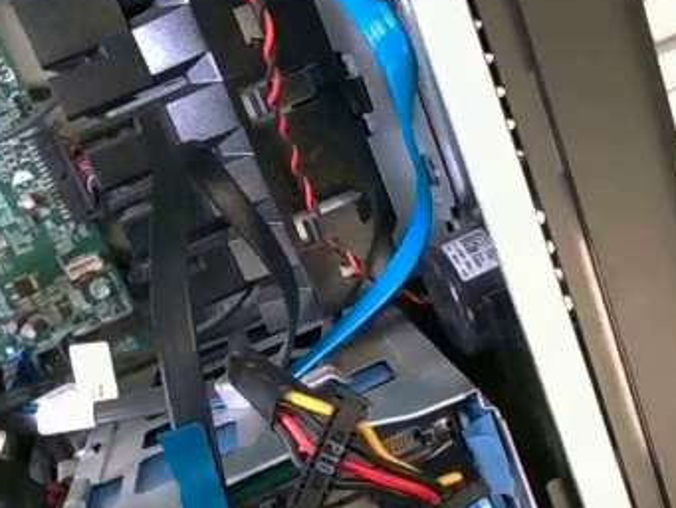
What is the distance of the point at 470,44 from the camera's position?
0.151 meters

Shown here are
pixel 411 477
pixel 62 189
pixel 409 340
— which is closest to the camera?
pixel 411 477

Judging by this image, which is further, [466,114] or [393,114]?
[393,114]

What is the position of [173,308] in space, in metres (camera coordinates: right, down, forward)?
(-0.030, 0.010, 0.141)

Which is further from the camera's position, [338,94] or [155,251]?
[338,94]

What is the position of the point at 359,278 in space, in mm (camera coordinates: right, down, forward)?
(6, 7, 224)

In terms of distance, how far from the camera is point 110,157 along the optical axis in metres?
0.216

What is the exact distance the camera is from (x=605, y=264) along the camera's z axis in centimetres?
16.2

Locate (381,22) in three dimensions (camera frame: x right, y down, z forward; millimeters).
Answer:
(8, -44, 154)

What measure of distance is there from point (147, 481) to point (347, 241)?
0.281 ft

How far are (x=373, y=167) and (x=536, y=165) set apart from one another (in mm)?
70

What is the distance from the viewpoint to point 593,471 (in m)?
0.171

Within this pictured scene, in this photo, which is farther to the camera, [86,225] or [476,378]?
[86,225]

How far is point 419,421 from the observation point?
0.185 m

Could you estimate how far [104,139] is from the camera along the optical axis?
219 mm

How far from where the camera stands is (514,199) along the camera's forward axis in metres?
0.157

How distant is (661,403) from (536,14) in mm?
88

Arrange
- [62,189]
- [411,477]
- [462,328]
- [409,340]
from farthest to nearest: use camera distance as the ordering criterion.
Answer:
1. [62,189]
2. [409,340]
3. [462,328]
4. [411,477]

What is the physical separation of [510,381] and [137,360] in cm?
13.2

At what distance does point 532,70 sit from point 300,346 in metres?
0.111

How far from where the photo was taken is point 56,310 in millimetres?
296

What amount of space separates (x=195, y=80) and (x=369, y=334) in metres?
0.090

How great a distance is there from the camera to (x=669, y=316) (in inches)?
6.58
